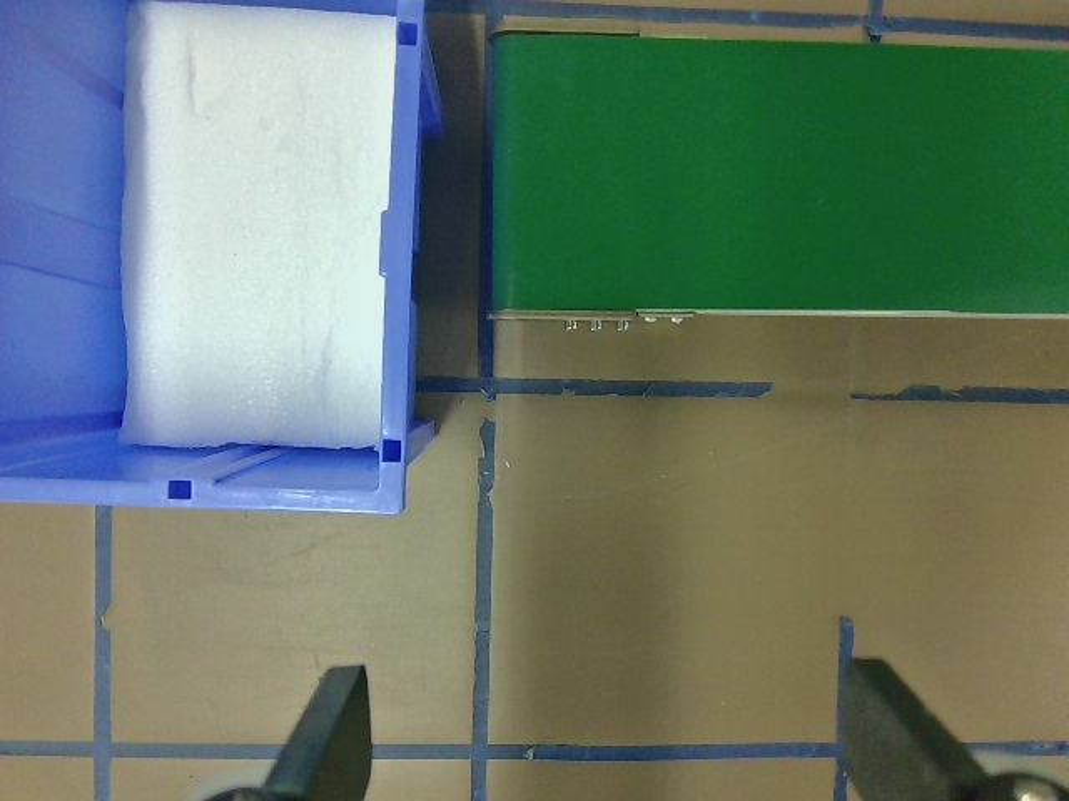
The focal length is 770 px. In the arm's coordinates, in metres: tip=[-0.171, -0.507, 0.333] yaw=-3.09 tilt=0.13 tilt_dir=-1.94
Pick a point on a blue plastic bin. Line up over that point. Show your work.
Blue plastic bin: at (60, 45)
Where the gripper would land: (534, 498)
Gap right in the picture ≈ -0.240 m
Gap up in the picture ≈ 0.246 m
Picture right, in the arm's axes = (cos(yaw), sin(yaw)) = (cos(-3.09), sin(-3.09)) = (-0.999, -0.052)
Picture up, in the arm's axes = (-sin(yaw), cos(yaw)) = (0.052, -0.999)
Move = gap right × picture right + gap up × picture up = -0.240 × (-0.999, -0.052) + 0.246 × (0.052, -0.999) = (0.253, -0.233) m
New position = tip + move = (-0.171, -0.507) + (0.253, -0.233) = (0.082, -0.740) m
Length of the move = √(0.253² + (-0.233)²) = 0.344 m
Lined up to begin with (within 0.02 m)? 0.344 ≥ 0.02, so no
